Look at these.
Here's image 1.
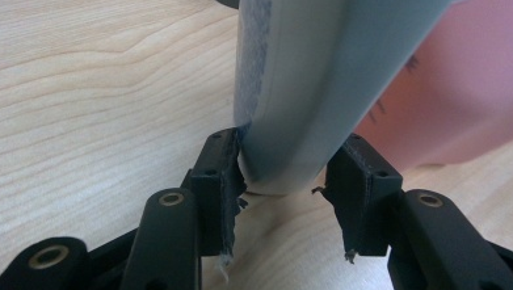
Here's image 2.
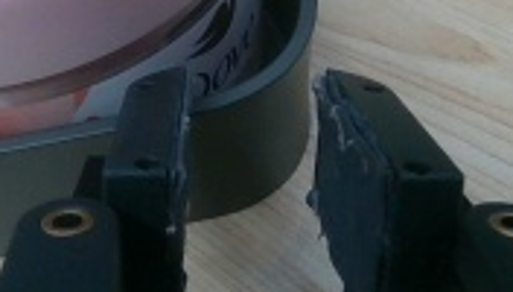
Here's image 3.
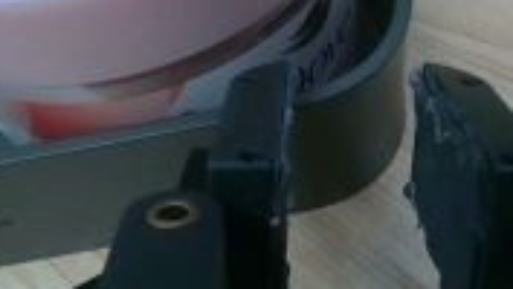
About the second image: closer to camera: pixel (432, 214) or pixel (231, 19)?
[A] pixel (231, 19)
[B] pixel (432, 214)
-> B
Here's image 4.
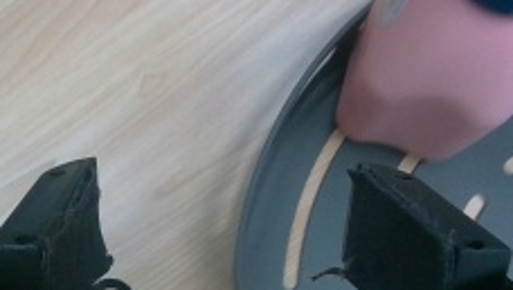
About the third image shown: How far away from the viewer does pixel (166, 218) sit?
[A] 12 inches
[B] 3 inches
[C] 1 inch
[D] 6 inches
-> B
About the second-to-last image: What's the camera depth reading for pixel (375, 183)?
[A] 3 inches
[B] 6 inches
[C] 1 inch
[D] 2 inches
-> B
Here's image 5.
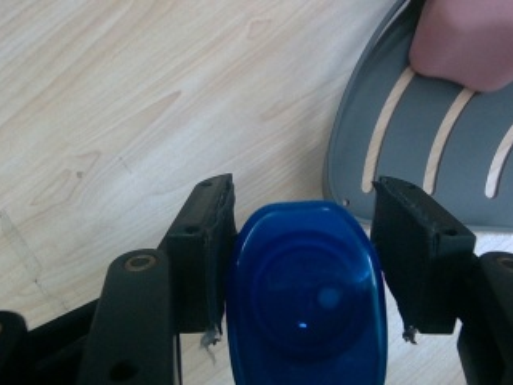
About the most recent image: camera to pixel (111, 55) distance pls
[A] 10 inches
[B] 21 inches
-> A
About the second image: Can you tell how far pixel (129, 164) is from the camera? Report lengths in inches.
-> 3 inches
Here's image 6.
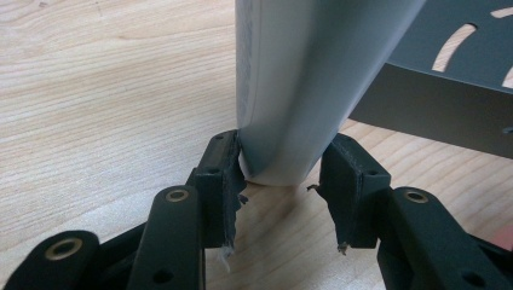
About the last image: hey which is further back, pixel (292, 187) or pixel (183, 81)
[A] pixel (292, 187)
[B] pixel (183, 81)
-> B
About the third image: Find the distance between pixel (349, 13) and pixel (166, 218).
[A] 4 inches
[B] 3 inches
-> B
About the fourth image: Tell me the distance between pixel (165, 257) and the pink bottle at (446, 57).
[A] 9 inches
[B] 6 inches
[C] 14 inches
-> B
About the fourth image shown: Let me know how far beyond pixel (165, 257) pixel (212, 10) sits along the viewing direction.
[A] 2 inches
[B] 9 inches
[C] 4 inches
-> A
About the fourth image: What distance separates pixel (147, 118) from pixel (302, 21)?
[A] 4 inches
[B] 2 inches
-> A
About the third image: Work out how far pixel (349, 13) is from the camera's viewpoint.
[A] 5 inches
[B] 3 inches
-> A
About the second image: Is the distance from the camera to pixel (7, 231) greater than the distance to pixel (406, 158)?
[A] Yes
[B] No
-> A
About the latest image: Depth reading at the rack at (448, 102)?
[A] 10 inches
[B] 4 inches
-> B
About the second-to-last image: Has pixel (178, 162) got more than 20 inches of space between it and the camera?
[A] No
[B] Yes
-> A
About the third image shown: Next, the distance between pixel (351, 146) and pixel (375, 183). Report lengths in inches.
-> 1 inch
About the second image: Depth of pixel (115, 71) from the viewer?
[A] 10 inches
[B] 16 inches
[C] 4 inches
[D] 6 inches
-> C
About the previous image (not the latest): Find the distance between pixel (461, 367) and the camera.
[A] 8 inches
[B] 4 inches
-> A
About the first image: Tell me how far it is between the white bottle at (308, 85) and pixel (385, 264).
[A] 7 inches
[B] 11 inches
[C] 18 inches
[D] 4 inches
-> D
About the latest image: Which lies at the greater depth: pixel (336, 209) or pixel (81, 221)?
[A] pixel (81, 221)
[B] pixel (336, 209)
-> A
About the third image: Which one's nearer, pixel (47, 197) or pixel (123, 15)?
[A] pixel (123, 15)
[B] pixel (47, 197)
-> A
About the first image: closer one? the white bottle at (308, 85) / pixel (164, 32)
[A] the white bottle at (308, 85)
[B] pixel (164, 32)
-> A
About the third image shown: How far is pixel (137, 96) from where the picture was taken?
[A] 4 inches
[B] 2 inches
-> A
